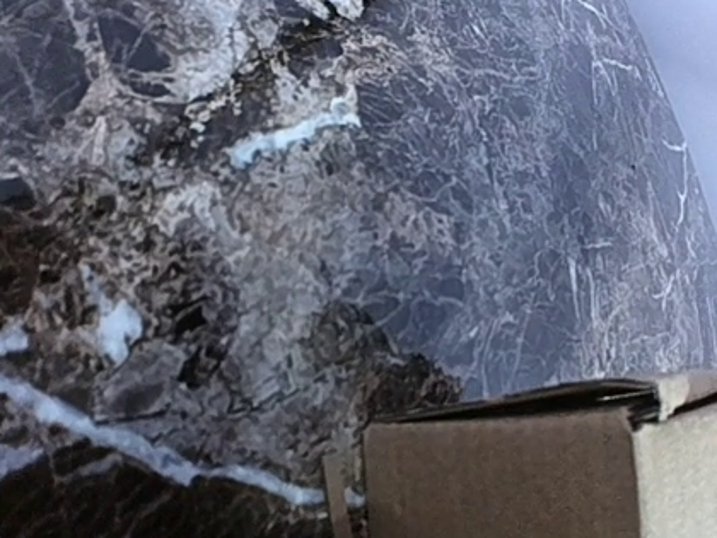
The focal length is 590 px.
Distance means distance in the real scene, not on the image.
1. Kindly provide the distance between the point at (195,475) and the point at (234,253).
distance from the point at (195,475) to the point at (234,253) is roughly 40 millimeters
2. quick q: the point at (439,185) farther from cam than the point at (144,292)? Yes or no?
Yes.
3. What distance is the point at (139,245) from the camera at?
Looking through the camera, the point at (139,245) is about 91 millimeters away.
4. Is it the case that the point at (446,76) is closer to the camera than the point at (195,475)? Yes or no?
No.
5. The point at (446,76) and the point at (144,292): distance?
Taking depth into account, the point at (446,76) and the point at (144,292) are 124 millimeters apart.
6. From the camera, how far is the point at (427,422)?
By my estimate, the point at (427,422) is 103 millimeters from the camera.
